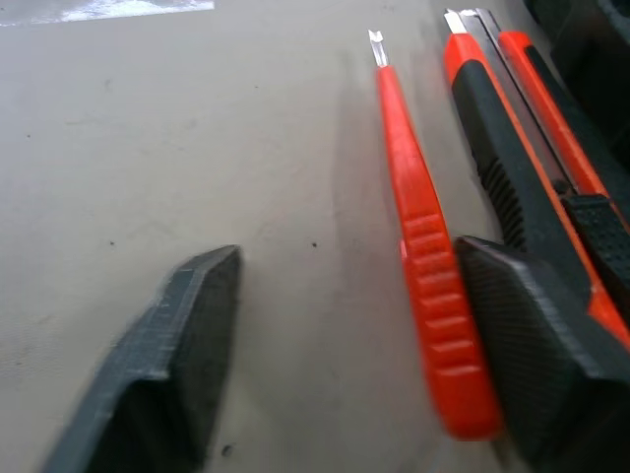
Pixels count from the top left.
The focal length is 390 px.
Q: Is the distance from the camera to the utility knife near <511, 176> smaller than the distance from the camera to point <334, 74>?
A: Yes.
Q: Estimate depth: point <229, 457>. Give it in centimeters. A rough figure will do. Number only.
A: 8
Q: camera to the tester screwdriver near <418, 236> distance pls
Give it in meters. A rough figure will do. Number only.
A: 0.10
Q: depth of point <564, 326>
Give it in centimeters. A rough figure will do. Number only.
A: 6
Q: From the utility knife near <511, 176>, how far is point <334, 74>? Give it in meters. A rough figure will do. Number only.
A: 0.07
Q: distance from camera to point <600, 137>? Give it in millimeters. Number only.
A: 112
